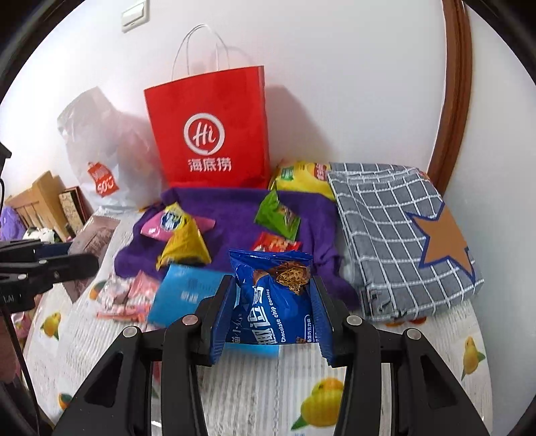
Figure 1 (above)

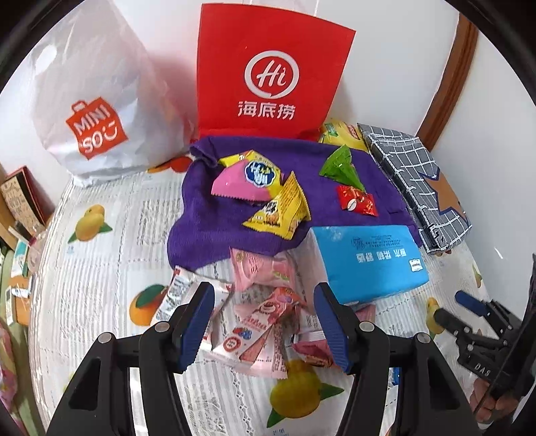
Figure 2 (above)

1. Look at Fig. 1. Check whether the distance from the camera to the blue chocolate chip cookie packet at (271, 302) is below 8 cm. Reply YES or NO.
NO
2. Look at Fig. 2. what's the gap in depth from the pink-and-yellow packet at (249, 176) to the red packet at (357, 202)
6.4 cm
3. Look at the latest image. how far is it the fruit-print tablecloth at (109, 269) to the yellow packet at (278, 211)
21.6 cm
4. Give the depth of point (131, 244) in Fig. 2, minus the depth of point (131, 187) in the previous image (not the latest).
-15.9 cm
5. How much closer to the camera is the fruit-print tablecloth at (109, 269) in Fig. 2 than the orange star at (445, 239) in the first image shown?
9.2 cm
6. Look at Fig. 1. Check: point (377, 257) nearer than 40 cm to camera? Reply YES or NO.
YES
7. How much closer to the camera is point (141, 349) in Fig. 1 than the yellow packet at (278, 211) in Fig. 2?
16.6 cm
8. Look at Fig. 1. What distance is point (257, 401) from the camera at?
16.9 cm
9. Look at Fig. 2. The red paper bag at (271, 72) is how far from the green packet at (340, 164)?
18.9 cm
